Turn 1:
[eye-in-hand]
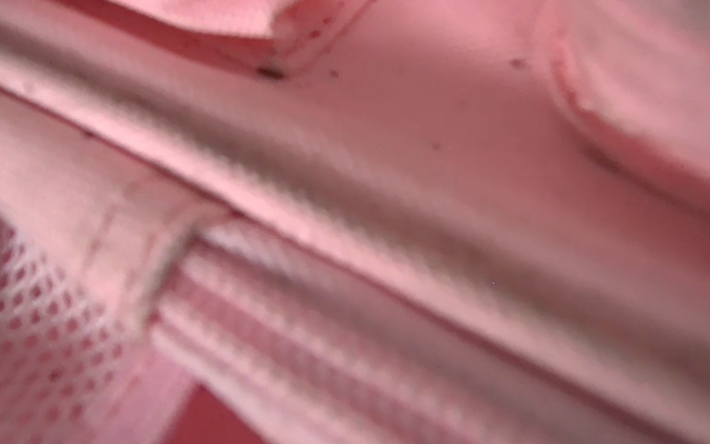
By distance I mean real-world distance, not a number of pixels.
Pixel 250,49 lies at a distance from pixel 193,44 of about 10 millimetres.
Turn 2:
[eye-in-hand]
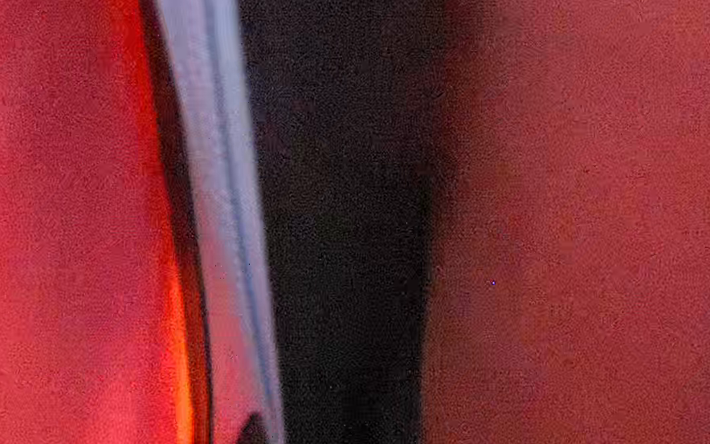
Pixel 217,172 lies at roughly 84 millimetres from the camera.
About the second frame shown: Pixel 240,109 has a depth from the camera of 76 millimetres.
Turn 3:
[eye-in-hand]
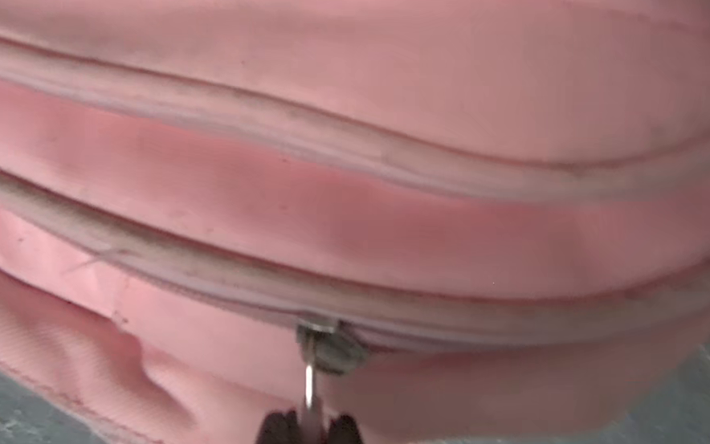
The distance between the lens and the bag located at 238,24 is 84 millimetres.
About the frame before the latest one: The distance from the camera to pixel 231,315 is 91 millimetres.
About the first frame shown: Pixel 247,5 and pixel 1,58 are 31 millimetres apart.
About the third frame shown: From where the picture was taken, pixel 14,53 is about 87 millimetres away.
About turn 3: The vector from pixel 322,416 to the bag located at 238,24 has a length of 63 millimetres.
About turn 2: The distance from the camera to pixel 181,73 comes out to 84 millimetres.
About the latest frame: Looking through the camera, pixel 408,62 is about 84 millimetres away.
